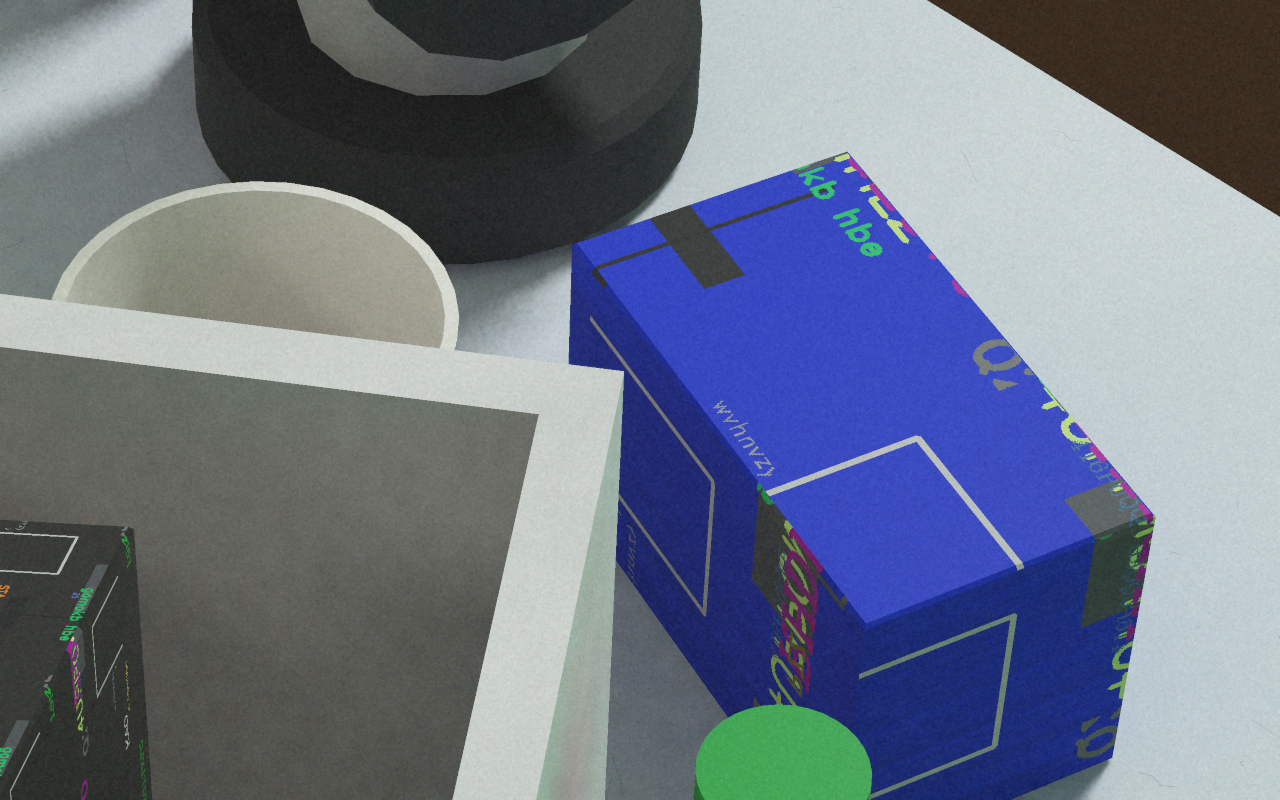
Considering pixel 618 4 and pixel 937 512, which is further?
pixel 618 4

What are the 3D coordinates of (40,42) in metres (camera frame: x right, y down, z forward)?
(-0.156, -0.093, 1.067)

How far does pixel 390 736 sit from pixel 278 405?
3.59 inches

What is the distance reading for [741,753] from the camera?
2.294ft

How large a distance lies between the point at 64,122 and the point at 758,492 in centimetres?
27.2

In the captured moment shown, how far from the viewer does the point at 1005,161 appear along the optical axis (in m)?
1.05

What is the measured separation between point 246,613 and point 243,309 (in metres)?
0.15

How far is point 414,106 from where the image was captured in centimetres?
100.2

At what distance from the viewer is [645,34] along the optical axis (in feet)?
3.36

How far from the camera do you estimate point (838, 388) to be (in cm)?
87.5

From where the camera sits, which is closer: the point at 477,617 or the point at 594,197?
the point at 477,617

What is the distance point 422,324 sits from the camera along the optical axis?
2.946ft

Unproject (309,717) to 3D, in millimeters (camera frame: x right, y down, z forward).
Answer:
(-65, 62, 808)

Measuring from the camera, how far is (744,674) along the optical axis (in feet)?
2.94

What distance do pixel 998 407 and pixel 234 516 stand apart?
185 millimetres

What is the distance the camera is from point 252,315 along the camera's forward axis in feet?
3.03

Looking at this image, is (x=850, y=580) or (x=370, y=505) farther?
(x=850, y=580)

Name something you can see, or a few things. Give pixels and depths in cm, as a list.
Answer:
- box [860,488]: 85.4 cm
